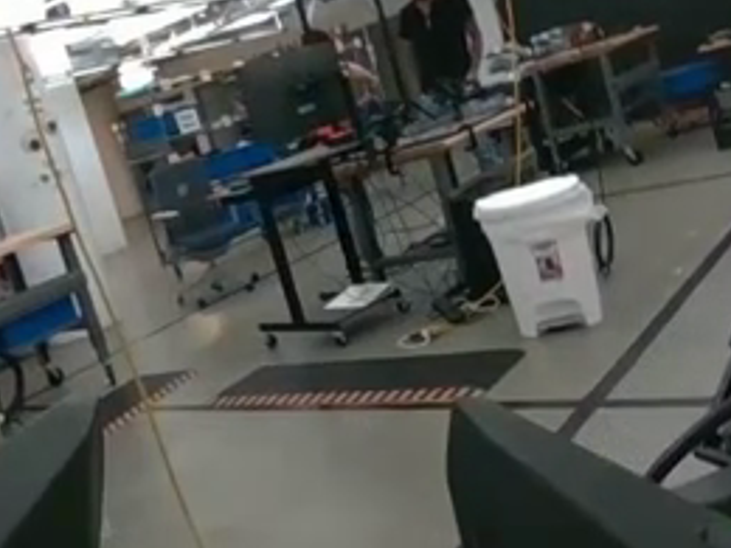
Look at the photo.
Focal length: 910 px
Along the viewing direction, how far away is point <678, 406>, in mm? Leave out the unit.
3022

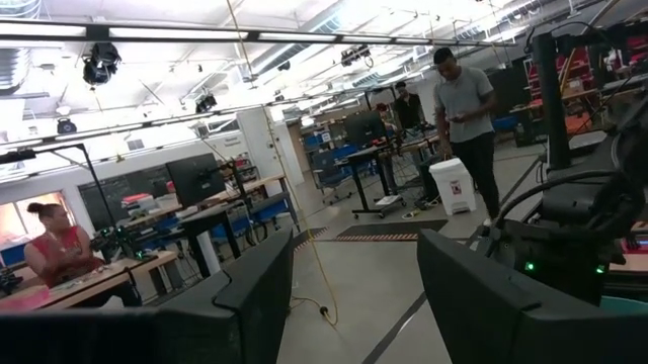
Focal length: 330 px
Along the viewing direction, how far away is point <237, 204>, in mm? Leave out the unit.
3212

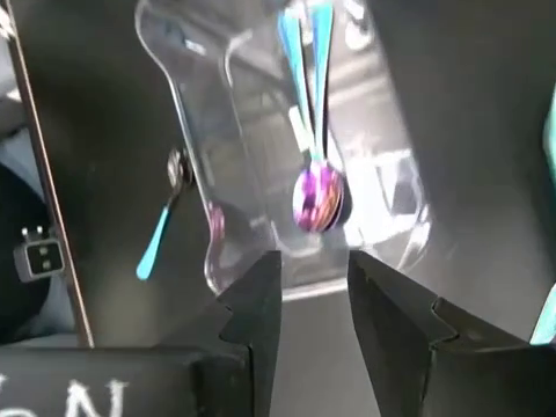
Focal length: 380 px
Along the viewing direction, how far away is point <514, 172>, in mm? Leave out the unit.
285

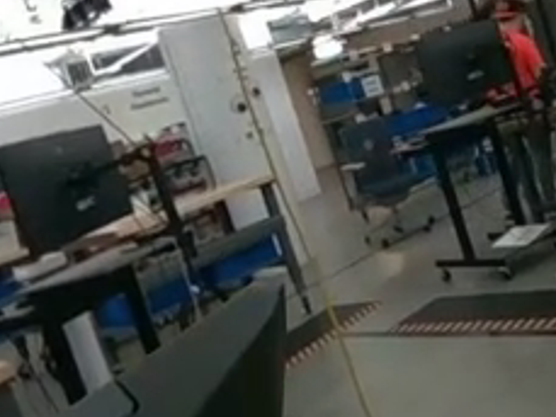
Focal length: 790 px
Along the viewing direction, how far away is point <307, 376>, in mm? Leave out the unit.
3986

